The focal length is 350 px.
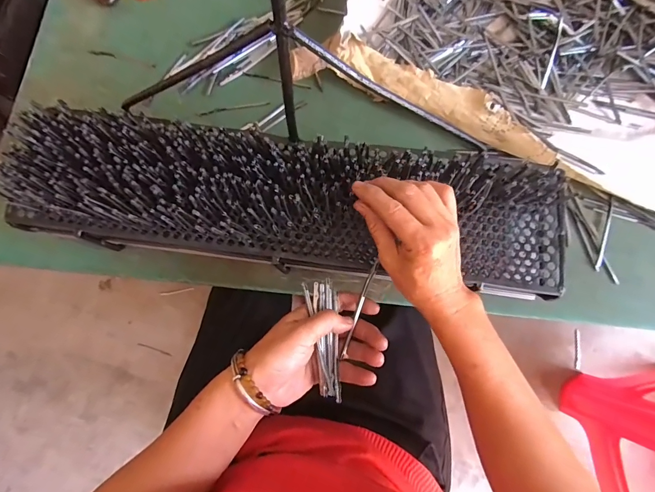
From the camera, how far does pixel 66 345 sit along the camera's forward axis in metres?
1.073

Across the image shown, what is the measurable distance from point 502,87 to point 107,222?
0.533 metres

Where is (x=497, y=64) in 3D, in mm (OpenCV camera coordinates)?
(245, -262, 498)

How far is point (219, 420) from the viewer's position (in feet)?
0.973

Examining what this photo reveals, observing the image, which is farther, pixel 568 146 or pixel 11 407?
pixel 11 407

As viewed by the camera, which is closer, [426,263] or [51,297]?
[426,263]

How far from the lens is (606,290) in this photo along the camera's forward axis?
0.444 meters

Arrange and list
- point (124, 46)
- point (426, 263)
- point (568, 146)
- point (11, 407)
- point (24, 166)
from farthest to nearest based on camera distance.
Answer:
point (11, 407) → point (124, 46) → point (568, 146) → point (24, 166) → point (426, 263)

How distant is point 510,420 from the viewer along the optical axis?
276mm

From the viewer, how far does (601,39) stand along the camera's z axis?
0.493 metres

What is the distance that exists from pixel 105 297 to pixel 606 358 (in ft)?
4.916

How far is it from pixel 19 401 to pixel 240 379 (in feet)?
3.777

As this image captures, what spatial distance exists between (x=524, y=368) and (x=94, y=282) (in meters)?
1.299

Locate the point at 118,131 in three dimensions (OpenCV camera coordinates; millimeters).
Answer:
(-215, -118, 363)

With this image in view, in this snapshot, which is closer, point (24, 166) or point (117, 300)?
point (24, 166)

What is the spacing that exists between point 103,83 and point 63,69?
0.062 metres

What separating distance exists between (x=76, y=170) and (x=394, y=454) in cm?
45.0

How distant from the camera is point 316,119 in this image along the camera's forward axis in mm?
513

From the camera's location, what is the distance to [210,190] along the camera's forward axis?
34.9 cm

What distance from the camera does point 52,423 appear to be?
3.357 feet

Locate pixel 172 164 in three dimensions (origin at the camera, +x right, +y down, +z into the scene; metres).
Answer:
(-0.154, -0.082, 0.352)

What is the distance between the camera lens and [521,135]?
0.437 metres

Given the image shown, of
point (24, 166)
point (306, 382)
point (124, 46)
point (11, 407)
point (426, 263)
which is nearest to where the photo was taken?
point (426, 263)
